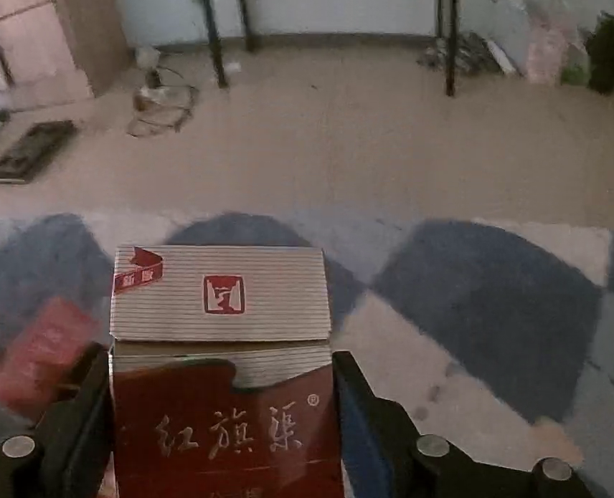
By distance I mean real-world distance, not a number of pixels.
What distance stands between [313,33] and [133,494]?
6.448 ft

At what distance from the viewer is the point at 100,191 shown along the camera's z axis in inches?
46.36

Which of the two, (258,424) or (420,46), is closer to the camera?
(258,424)

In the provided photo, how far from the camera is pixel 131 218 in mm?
339

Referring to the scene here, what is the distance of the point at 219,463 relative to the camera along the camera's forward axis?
0.295ft

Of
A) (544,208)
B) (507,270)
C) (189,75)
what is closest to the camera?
(507,270)

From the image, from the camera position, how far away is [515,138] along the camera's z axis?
1299 mm

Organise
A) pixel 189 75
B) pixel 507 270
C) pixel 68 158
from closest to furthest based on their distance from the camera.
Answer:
pixel 507 270, pixel 68 158, pixel 189 75

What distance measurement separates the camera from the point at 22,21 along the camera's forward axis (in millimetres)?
1321

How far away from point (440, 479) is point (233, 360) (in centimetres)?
5.4

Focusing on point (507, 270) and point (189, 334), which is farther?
point (507, 270)

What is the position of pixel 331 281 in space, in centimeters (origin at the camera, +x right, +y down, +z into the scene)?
(1.5, 2.1, 28.1)

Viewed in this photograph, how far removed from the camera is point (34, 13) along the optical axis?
1.304 m

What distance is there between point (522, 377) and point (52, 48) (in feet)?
6.102

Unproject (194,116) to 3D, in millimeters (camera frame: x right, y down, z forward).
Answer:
(-375, -457, 1442)

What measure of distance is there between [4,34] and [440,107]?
67.81 inches

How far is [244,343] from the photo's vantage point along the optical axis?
0.102 m

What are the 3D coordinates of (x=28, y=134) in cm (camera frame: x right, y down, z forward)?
(-101.3, -42.8, 136.6)

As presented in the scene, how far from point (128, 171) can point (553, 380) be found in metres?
1.262

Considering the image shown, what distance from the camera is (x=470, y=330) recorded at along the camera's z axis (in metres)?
0.247

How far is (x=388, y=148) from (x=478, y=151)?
28.4 centimetres

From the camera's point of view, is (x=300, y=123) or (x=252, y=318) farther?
(x=300, y=123)

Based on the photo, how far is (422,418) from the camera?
0.216 meters
